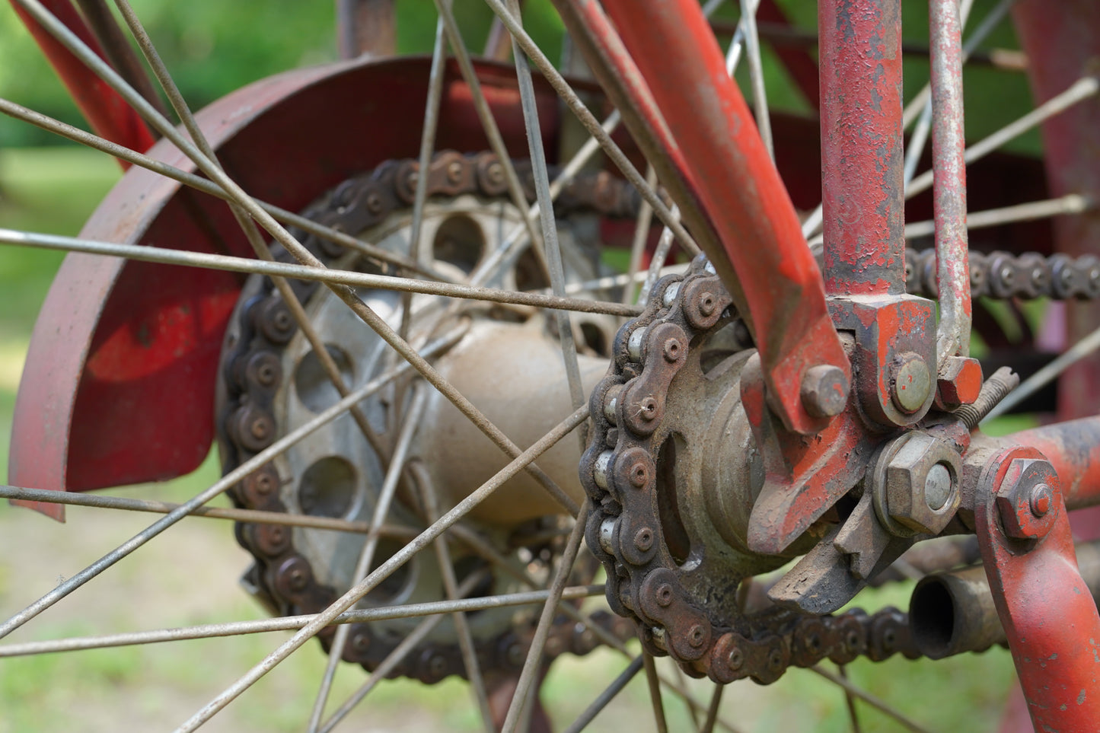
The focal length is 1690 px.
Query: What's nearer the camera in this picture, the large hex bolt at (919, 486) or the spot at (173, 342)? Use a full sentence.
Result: The large hex bolt at (919, 486) and the spot at (173, 342) differ in depth, and the closer of them is the large hex bolt at (919, 486).
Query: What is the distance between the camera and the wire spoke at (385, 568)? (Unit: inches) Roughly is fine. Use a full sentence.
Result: In camera coordinates, the wire spoke at (385, 568) has a depth of 13 in.
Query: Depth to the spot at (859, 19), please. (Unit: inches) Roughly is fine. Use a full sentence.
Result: The estimated depth of the spot at (859, 19) from the camera is 13 in.
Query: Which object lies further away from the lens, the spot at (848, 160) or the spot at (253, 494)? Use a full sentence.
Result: Of the spot at (848, 160) and the spot at (253, 494), the camera is farther from the spot at (253, 494).
